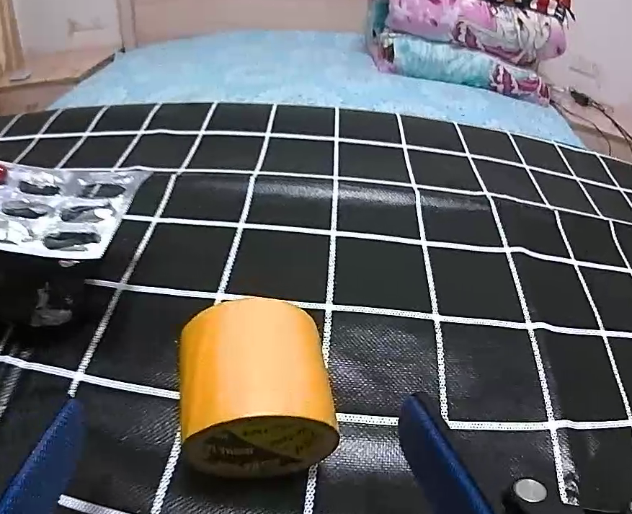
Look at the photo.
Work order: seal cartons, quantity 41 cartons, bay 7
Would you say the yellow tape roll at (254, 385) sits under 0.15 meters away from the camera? Yes
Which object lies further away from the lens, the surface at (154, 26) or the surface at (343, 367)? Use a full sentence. In this photo, of the surface at (154, 26) and the surface at (343, 367), the more distant one is the surface at (154, 26).
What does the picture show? A gripper with blue-edged fingers faces a roll of yellow tape on a black surface with a white grid, with a silvery blister pack to the left and a bed behind.
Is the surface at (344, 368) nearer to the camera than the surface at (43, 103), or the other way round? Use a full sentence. Of the surface at (344, 368) and the surface at (43, 103), the one nearer the lens is the surface at (344, 368).
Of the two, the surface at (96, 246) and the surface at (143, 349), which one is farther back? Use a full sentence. Measured from the camera, the farther of the surface at (96, 246) and the surface at (143, 349) is the surface at (143, 349).
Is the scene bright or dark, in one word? Bright
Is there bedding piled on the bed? Yes, there is a pile of colourful folded bedding on the bed.
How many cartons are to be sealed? The work order calls for 41 cartons to be sealed.
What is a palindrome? A palindrome is a word or phrase that reads the same forwards and backwards.
